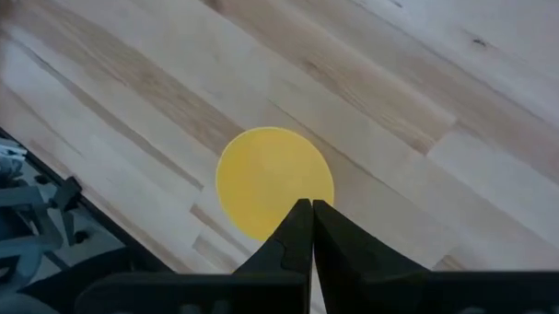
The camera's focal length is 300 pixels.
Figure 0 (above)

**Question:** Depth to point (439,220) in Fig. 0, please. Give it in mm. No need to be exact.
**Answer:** ~290 millimetres

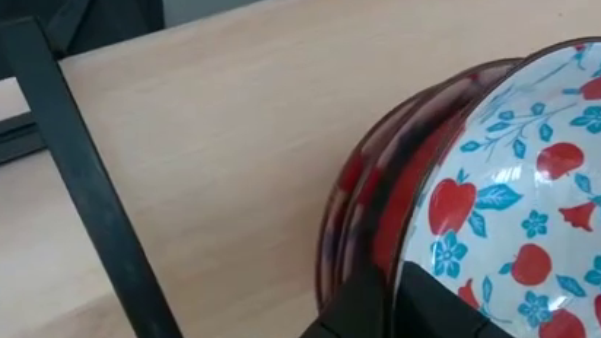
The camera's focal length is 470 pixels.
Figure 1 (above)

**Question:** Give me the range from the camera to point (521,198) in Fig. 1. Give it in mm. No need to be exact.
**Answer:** ~144 millimetres

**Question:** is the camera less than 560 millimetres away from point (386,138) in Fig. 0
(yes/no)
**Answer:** yes

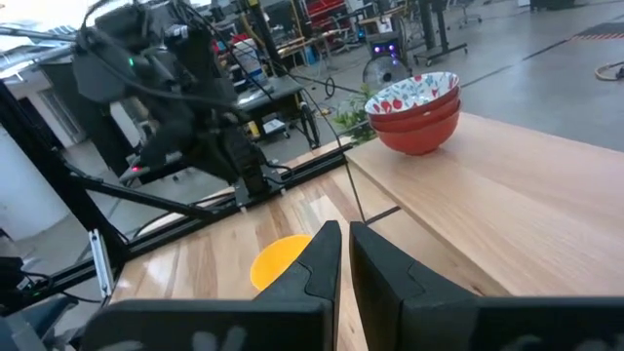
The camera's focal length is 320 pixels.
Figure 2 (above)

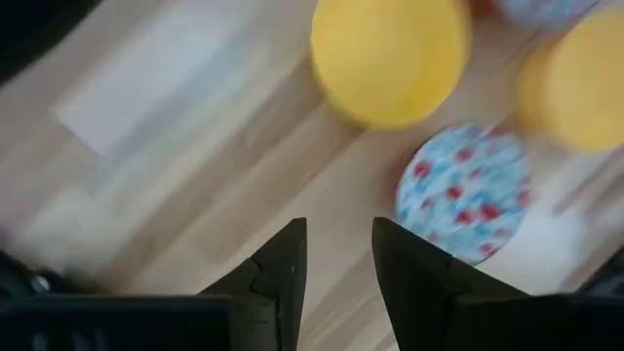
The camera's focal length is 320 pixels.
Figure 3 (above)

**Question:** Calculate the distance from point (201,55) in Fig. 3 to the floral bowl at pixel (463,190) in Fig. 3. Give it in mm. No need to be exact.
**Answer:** ~239 millimetres

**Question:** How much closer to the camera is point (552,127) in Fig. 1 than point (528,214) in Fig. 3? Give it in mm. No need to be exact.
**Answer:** 202 millimetres

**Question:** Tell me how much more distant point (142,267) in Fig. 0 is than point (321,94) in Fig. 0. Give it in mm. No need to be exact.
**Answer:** ~113 millimetres

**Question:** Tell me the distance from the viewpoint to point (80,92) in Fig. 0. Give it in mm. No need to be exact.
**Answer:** ~398 millimetres

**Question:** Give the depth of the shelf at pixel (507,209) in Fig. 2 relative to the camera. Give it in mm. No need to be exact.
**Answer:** ~286 millimetres

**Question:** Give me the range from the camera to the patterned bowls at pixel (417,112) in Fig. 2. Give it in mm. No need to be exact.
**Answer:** ~365 millimetres

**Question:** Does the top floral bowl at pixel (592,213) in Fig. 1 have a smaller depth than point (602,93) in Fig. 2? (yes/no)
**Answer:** yes

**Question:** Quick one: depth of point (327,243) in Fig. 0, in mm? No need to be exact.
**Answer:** ~81 millimetres

